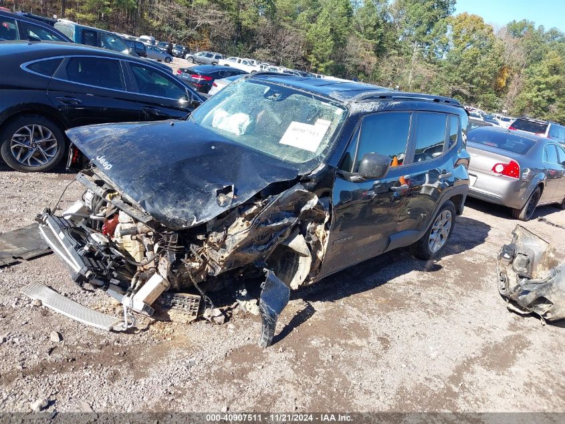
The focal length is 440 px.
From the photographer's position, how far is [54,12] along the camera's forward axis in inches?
1794

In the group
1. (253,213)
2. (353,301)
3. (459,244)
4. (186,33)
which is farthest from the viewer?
(186,33)

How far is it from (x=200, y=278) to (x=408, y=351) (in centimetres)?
200

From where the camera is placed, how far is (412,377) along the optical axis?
3.64m

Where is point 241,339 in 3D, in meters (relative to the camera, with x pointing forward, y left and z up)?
(3.58, 0.33, -1.03)

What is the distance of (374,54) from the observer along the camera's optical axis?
68.4m

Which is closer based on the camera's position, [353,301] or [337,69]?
[353,301]

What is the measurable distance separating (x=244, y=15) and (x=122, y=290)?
58.1 m

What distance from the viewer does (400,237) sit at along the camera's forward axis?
512 cm

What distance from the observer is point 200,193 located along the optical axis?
3.24m

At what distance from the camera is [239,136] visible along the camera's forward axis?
427 cm

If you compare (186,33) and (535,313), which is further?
(186,33)

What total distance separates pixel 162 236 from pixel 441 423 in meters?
2.44

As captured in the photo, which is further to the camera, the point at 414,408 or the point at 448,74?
the point at 448,74

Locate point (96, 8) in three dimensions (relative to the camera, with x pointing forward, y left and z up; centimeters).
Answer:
(4700, 1972, 2157)

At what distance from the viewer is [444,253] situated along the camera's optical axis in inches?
266

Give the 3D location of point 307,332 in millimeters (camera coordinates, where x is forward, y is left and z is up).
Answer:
(3895, -223, -1058)

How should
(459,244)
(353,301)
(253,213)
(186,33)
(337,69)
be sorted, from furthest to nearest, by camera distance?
(337,69)
(186,33)
(459,244)
(353,301)
(253,213)

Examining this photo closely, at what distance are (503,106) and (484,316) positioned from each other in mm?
76852

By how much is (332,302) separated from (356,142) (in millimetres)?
1626

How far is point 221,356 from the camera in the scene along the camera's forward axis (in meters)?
3.36

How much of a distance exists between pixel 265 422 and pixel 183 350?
848mm

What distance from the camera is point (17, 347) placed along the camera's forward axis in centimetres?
297
